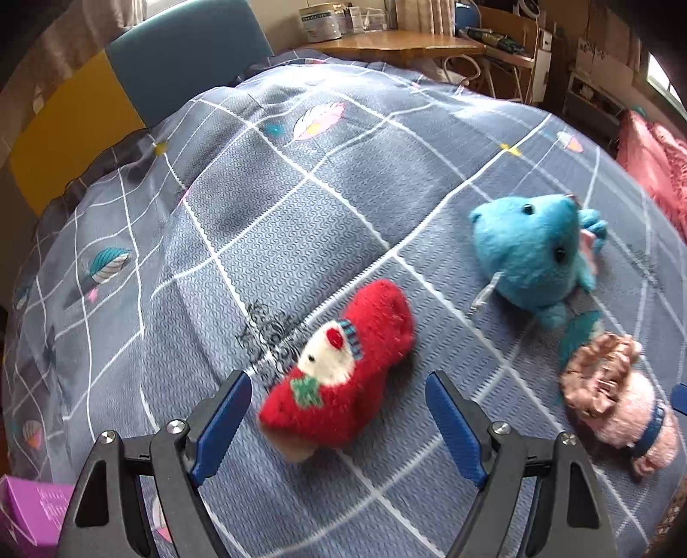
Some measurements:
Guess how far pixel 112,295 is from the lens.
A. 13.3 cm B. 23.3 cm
B
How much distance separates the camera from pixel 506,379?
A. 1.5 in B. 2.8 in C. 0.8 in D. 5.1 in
D
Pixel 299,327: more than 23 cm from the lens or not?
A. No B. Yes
A
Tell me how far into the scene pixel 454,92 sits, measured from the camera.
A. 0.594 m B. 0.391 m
B
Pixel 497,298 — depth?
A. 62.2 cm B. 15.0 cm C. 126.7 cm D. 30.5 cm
B
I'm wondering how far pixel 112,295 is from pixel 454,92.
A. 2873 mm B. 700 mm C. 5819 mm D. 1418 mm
B
